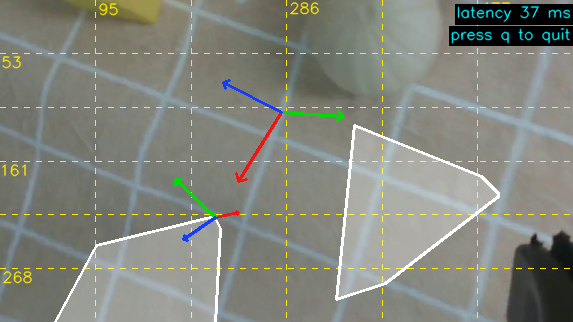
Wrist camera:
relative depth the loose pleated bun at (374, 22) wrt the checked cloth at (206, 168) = -4.7 cm
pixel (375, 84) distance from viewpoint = 19.4 cm
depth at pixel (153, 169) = 23.5 cm
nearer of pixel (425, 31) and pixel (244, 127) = pixel (425, 31)
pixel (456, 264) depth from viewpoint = 21.1 cm
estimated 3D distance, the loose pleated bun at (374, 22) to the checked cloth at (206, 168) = 9.3 cm
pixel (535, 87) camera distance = 20.5 cm
